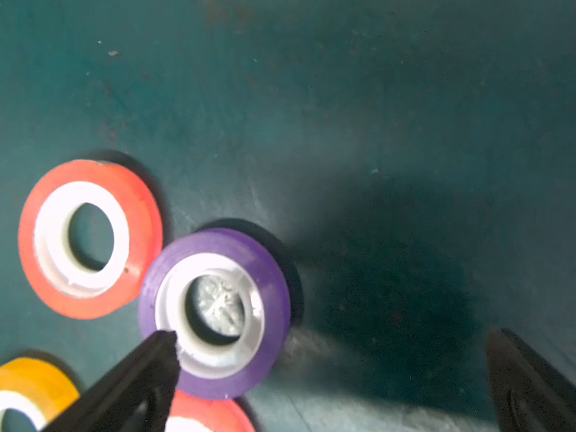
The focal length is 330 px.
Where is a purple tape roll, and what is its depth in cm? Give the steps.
Pixel: (222, 371)
Edge pixels: (171, 243), (263, 378)
Apparent span = sqrt((263 - 171)^2 + (378 - 243)^2) = 163 px
Physical span ≈ 5.2 cm
Depth = focal length * physical span / apparent span = 330 * 5.2 / 163 = 10.5 cm
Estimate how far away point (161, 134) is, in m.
0.127
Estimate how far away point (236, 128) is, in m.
0.122
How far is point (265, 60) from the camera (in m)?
0.122
